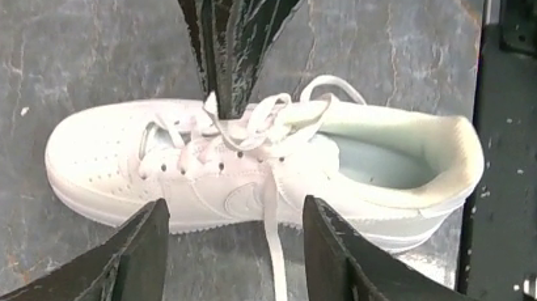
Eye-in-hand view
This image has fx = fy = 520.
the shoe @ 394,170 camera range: 35.3 cm
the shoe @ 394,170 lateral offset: right by 10.8 cm
